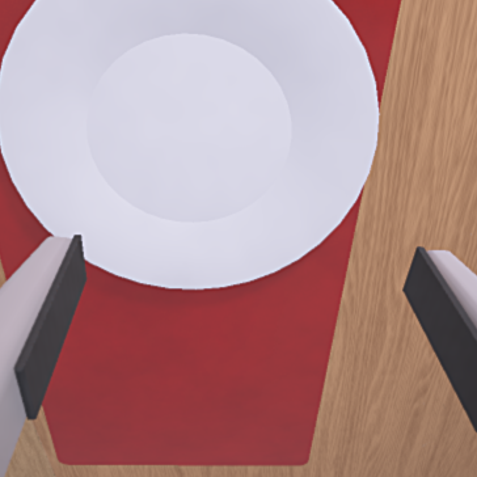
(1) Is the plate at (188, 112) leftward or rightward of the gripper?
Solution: Left
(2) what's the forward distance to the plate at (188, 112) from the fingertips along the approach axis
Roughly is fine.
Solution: 15 centimeters
